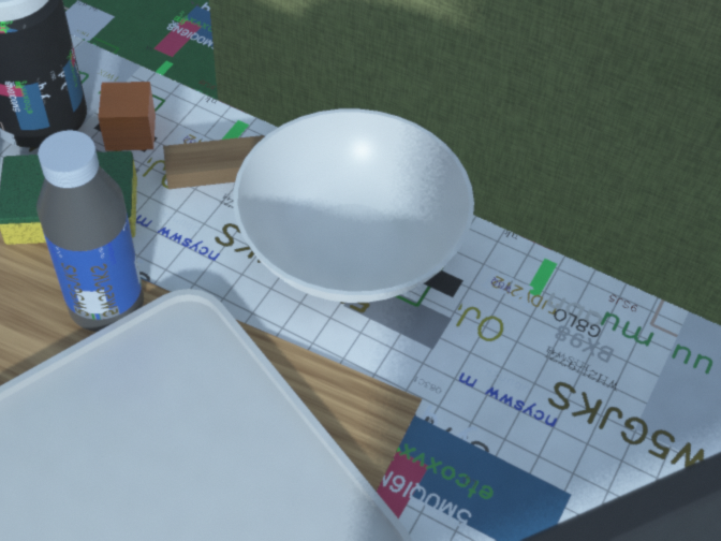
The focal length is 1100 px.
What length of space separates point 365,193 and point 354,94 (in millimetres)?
337

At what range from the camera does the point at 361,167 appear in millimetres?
770

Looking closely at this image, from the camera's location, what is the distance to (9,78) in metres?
0.728

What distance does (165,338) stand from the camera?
0.695 metres

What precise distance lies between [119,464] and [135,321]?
97 mm

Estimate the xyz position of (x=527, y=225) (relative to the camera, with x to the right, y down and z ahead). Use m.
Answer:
(0.166, -0.044, 1.096)

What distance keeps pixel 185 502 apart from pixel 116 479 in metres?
0.043

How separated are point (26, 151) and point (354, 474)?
34.5cm

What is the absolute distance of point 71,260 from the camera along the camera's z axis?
2.092 feet

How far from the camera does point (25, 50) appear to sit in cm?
71.2

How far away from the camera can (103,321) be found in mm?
690

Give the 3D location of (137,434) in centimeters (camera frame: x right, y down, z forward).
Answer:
(-13.2, 9.7, 65.5)

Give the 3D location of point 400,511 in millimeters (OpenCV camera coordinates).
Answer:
(23, 140, 639)

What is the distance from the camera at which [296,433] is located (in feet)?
2.164

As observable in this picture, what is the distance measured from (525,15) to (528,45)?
1.19 inches

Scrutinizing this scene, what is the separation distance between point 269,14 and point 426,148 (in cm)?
37.7

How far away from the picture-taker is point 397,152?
2.502 ft

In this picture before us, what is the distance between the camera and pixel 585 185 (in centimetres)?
101.3

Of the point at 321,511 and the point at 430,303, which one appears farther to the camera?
the point at 430,303
